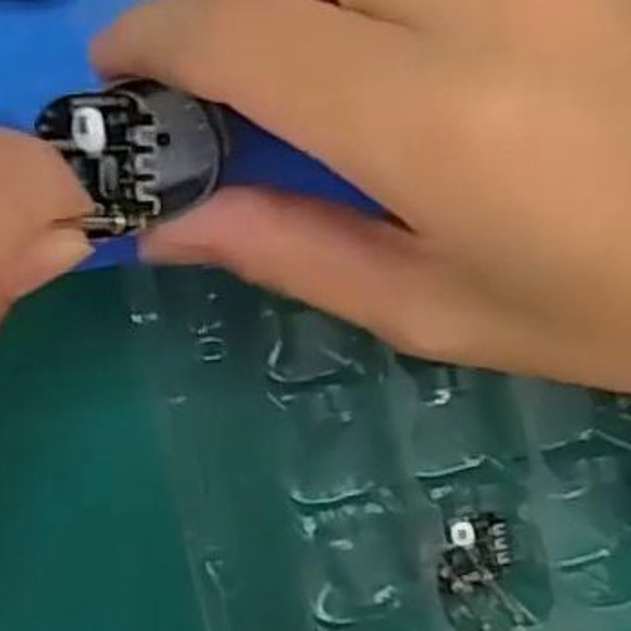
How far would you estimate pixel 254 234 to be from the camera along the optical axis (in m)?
0.172

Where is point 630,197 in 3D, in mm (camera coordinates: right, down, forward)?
(43, -16, 139)

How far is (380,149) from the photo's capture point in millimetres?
137

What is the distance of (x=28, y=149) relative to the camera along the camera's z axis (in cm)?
12.9

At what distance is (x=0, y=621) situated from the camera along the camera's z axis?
0.233 metres

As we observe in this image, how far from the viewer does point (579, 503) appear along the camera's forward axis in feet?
0.894

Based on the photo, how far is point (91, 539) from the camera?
245mm

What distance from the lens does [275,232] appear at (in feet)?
0.560

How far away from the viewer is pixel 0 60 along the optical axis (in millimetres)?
209

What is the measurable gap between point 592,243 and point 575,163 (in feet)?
0.039

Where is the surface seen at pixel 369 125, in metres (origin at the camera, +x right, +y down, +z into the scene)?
(0.007, -0.026, 0.136)

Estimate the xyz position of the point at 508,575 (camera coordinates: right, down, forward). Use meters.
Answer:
(0.051, 0.068, 0.269)

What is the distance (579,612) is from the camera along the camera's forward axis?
0.246 m
